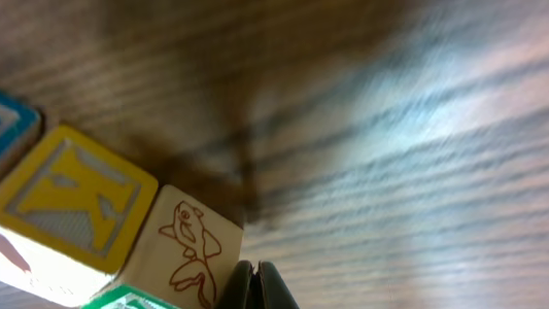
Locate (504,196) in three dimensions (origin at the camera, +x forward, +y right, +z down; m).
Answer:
(0.084, 0.055, 0.010)

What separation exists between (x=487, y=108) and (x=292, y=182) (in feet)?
0.15

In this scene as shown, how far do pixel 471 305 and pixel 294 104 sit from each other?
104mm

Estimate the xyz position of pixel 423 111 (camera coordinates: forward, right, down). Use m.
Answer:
(0.070, 0.030, -0.009)

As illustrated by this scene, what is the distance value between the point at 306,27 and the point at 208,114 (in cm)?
2.9

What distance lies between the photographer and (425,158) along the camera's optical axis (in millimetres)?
78

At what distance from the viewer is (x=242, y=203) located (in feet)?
0.32

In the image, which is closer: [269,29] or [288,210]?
[269,29]

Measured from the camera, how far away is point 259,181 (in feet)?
0.29

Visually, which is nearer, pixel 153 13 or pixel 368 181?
pixel 153 13

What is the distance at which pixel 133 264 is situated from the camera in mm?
79

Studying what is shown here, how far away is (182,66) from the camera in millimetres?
68

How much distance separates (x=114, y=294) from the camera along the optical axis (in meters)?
0.08

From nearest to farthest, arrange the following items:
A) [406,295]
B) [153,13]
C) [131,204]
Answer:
[153,13] → [131,204] → [406,295]

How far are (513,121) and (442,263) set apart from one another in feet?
0.18

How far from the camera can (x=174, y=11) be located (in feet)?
0.20

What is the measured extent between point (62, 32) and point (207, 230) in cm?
6.0

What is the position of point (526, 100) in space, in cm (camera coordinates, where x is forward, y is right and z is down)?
(6.6, 4.8, -1.0)

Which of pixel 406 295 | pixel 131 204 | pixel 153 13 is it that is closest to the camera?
pixel 153 13

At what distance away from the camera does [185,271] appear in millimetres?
86

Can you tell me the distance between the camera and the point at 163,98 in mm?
74

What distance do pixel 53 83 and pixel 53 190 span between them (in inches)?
0.97
